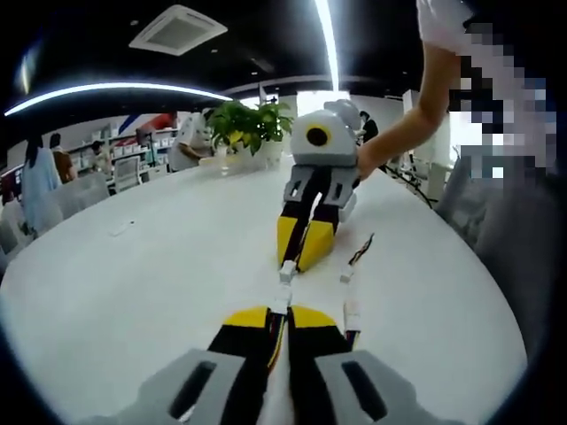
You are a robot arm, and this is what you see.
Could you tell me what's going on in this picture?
Two grippers with black and yellow fingers are working with small white connectors and thin wires over a white table, with a plant and people in the background.
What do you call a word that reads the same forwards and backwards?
A palindrome
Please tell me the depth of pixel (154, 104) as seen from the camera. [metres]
3.713 m, roughly.
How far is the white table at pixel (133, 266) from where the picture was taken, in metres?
Depth: 0.169 m.
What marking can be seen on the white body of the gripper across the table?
A yellow circle with a dark centre
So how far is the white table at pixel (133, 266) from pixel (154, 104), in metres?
It comes to 6.098 m.
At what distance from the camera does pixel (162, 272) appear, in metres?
Around 0.164 m.
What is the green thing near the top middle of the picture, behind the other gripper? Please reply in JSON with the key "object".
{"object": "leafy plant"}
